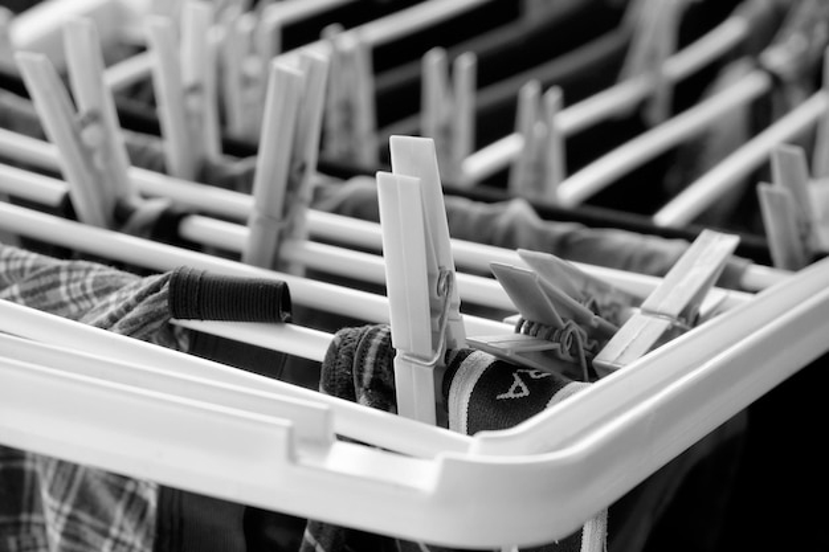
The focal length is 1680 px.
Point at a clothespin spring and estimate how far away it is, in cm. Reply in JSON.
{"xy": [441, 321], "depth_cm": 44.2}
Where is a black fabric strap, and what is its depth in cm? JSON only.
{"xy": [227, 297], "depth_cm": 47.6}
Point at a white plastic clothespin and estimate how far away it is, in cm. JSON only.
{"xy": [417, 274], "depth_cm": 42.8}
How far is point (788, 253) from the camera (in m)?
0.57
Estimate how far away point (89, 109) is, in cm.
58.2
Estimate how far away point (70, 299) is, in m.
0.51
